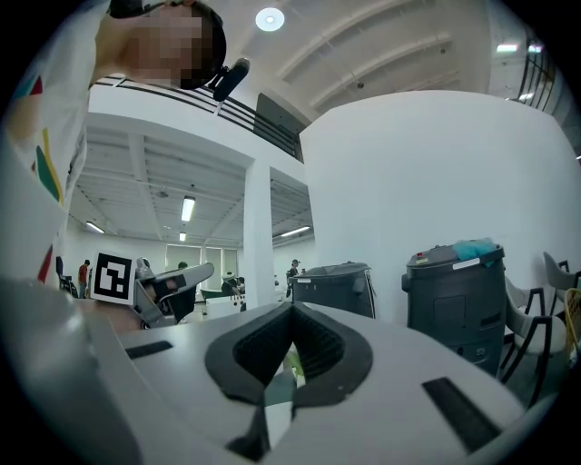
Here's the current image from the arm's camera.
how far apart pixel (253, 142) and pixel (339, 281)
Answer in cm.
Best guess: 182 cm.

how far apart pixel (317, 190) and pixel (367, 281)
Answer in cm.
Best guess: 151 cm.

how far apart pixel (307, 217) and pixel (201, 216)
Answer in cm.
Best guess: 288 cm.

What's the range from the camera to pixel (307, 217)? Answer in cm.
Somewhere near 390 cm.

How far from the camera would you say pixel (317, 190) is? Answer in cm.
I'd say 203 cm.

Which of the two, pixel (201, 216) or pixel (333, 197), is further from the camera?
Pixel (201, 216) is the farther one.

